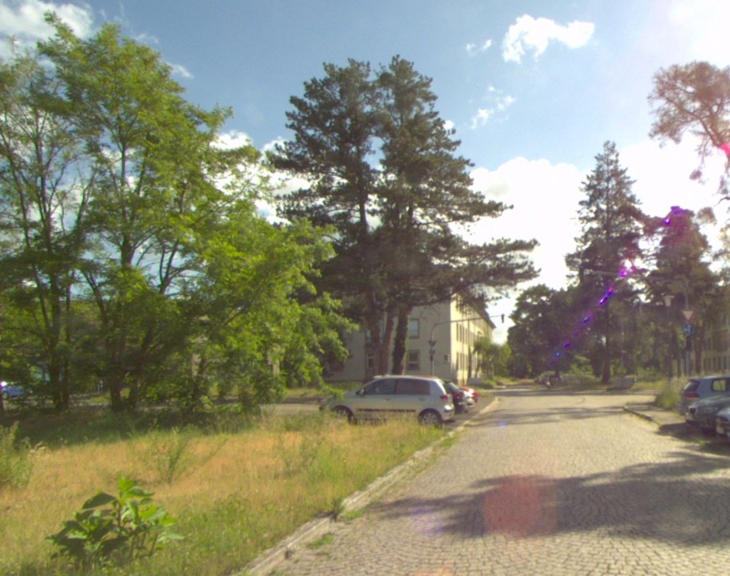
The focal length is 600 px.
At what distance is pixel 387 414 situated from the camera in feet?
54.8

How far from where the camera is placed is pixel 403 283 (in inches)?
1490

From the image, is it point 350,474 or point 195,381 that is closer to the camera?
point 350,474

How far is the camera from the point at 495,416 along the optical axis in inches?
889

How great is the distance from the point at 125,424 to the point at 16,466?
6589 mm

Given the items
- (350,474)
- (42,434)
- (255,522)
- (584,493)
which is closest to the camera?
(255,522)

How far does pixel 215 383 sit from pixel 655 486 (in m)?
14.6

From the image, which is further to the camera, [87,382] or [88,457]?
[87,382]

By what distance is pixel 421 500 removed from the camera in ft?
26.3

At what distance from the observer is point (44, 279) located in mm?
15412

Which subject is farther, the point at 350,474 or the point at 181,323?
the point at 181,323

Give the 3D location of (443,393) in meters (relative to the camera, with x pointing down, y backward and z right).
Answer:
(2.88, -16.53, 2.25)

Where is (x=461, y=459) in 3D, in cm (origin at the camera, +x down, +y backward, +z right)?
(336, -1152, 190)

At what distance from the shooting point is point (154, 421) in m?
16.0

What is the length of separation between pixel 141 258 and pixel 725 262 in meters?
30.8

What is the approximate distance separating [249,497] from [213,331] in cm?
788

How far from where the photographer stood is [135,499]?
8.81 m

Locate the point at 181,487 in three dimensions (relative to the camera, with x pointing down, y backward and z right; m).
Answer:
(2.85, -9.22, -2.46)

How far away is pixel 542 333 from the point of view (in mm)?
69116

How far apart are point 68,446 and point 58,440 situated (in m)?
0.72

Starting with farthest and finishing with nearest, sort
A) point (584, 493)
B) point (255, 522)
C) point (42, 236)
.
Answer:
point (42, 236) > point (584, 493) > point (255, 522)

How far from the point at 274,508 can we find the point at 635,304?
163ft

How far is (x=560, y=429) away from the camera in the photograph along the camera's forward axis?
16.1 meters
